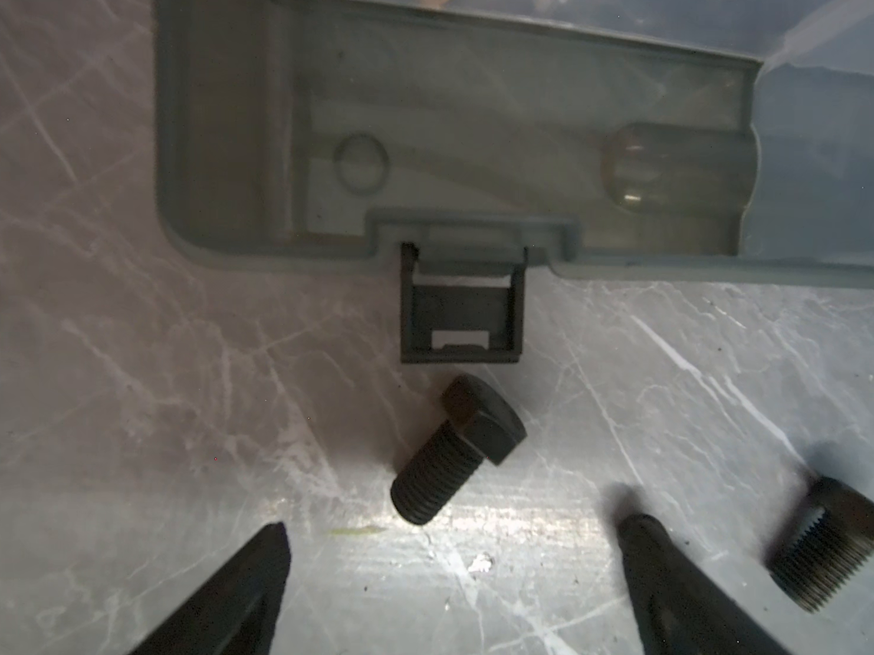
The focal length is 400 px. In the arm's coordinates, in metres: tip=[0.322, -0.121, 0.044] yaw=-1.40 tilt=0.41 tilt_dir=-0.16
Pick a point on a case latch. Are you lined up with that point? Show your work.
Case latch: at (462, 316)
Where the gripper would land: (447, 507)
Error right in the image ≈ 0.001 m
Error up in the image ≈ 0.053 m
Image right, in the arm's axes = (cos(yaw), sin(yaw)) = (cos(-1.40), sin(-1.40)) = (0.170, -0.985)
Image up, in the arm's axes = (-sin(yaw), cos(yaw)) = (0.985, 0.170)
Move = error right × image right + error up × image up = 0.001 × (0.170, -0.985) + 0.053 × (0.985, 0.170) = (0.052, 0.008) m
Target = tip + move = (0.322, -0.121) + (0.052, 0.008) = (0.374, -0.113) m
Length of the move = √(0.052² + 0.008²) = 0.053 m
Lined up (within 0.02 m)? 0.053 ≥ 0.02, so no
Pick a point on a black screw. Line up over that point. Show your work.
Black screw: at (454, 449)
Where the gripper would land: (447, 507)
Error right in the image ≈ 0.002 m
Error up in the image ≈ 0.017 m
Image right, in the arm's axes = (cos(yaw), sin(yaw)) = (cos(-1.40), sin(-1.40)) = (0.170, -0.985)
Image up, in the arm's axes = (-sin(yaw), cos(yaw)) = (0.985, 0.170)
Move = error right × image right + error up × image up = 0.002 × (0.170, -0.985) + 0.017 × (0.985, 0.170) = (0.017, 0.001) m
Target = tip + move = (0.322, -0.121) + (0.017, 0.001) = (0.339, -0.120) m
Length of the move = √(0.017² + 0.001²) = 0.017 m
Lined up before moving (within 0.02 m)? 0.017 < 0.02, so yes
